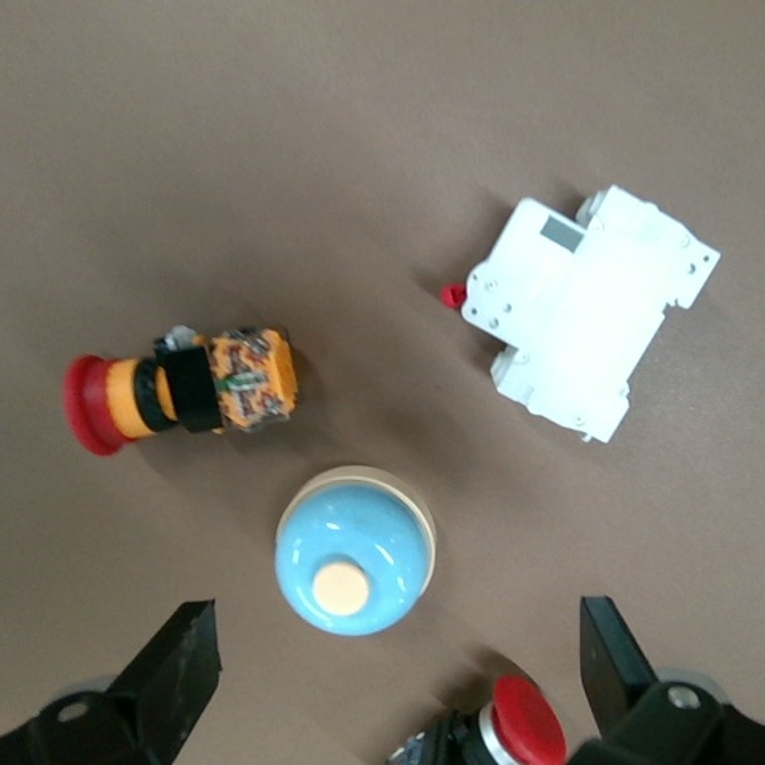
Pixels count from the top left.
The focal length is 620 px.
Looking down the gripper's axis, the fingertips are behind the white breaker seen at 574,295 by 4.8 centimetres.
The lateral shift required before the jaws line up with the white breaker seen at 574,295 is 5.6 centimetres to the right.
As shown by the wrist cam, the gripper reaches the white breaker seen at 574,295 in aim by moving up.
